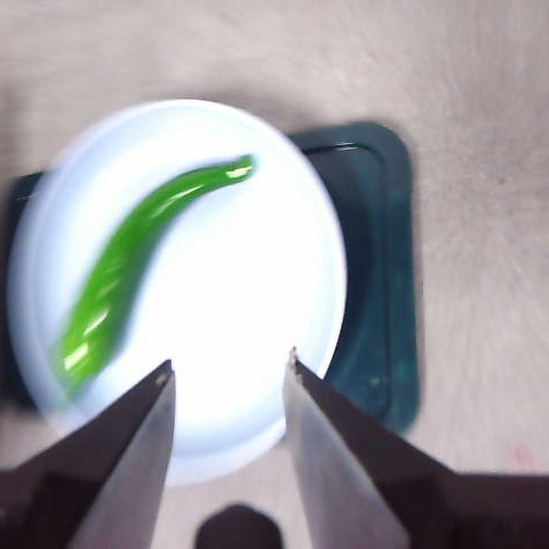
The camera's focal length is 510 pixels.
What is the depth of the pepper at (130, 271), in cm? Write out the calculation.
Actual size ≈ 14.7 cm
Edges: (56, 371), (211, 164)
Size in pixels = √((211 - 56)² + (371 - 164)²) = 259 px
Depth = focal length × actual size / size in pixels = 510 × 14.7 / 259 = 28.9 cm
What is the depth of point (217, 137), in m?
0.270
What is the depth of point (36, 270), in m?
0.310
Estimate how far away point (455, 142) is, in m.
0.246
